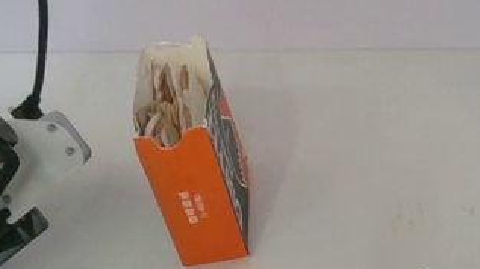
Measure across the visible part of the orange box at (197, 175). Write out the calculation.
Real span ≈ 18.0 cm
Opposite edges: (156, 46), (224, 259)
Span in the image = √((224 − 156)² + (259 − 46)²) = 224 px
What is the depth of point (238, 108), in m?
0.673
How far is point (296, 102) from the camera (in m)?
0.665
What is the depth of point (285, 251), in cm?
51.2
